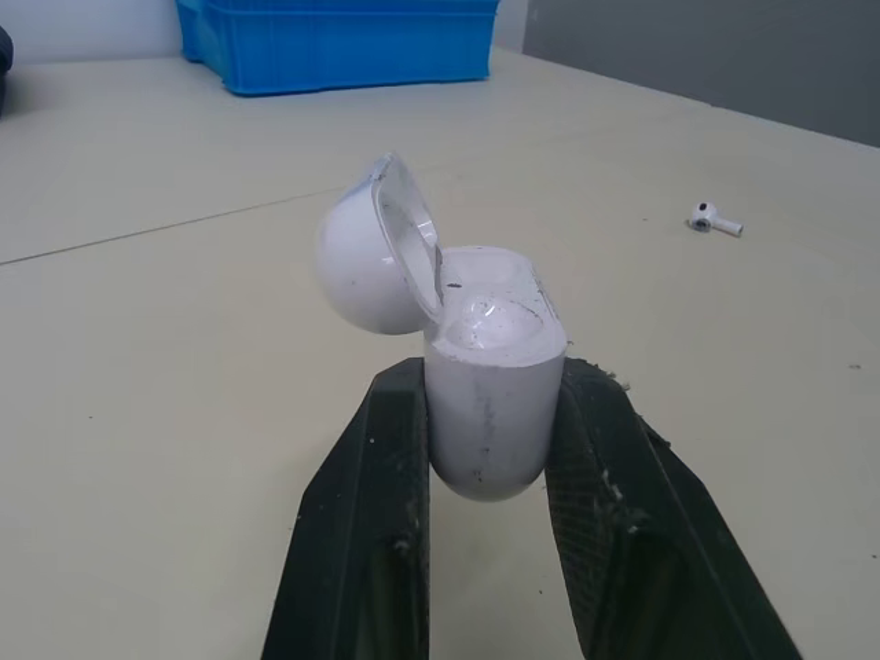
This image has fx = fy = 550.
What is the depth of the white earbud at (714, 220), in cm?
32.6
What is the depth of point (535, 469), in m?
0.082
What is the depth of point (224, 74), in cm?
48.3
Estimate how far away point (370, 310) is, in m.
0.074
